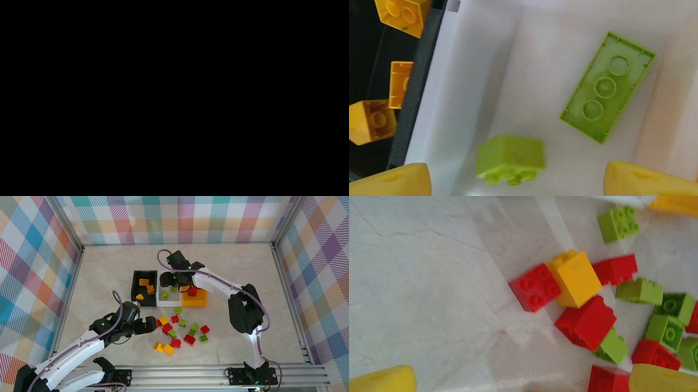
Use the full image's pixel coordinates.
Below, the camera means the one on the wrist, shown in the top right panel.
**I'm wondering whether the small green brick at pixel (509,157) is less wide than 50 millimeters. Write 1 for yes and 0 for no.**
1

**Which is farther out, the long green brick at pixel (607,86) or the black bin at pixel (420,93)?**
The long green brick

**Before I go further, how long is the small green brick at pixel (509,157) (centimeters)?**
4.7 centimeters

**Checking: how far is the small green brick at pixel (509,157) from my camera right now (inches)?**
6.6 inches

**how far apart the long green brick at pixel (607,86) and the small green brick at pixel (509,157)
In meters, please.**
0.075 meters

